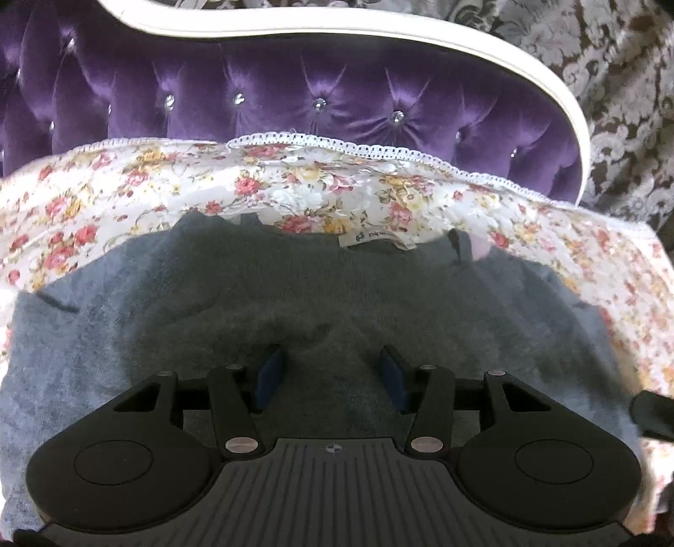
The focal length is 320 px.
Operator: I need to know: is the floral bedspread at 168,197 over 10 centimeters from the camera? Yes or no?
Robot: yes
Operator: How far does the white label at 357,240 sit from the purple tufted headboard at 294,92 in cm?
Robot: The distance is about 21.2 centimeters.
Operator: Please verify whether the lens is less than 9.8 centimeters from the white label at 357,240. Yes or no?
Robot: no
